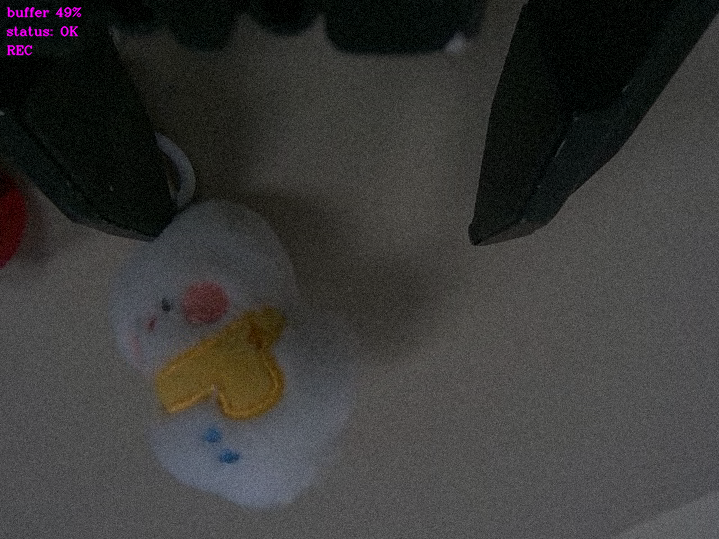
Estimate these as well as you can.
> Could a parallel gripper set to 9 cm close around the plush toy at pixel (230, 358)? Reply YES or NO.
YES
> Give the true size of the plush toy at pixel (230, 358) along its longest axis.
About 6.1 cm
